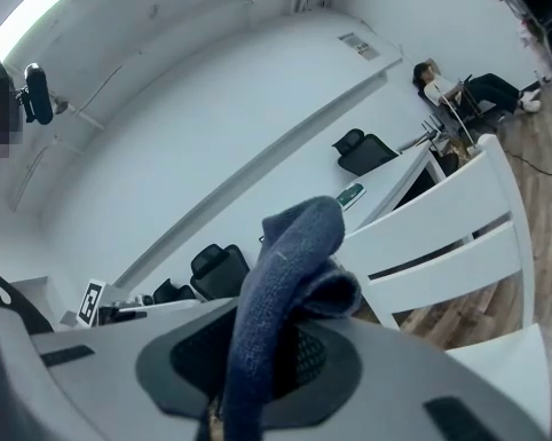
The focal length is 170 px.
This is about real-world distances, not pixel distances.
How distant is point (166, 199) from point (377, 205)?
1.516 m

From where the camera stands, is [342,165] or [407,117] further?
[407,117]

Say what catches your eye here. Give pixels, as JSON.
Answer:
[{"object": "cloth", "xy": [281, 290]}]

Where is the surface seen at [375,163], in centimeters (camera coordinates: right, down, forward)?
(85.8, -48.5, 136.4)

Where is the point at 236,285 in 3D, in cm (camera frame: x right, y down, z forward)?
(-32.1, 54.3, 136.2)

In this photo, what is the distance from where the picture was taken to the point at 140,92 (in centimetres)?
130.3

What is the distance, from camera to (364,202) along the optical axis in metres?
0.741

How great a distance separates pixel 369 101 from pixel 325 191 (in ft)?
4.338

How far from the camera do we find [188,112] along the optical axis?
4.494 ft

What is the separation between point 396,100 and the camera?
174.8cm

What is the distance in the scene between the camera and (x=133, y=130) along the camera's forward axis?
1286 millimetres

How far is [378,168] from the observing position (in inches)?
40.38

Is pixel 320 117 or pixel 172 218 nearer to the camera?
pixel 172 218

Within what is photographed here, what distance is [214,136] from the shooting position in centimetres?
139.4

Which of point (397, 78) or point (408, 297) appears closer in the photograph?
point (408, 297)

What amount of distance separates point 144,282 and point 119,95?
196.1 cm

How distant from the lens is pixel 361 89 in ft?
5.565

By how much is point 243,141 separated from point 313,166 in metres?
0.687
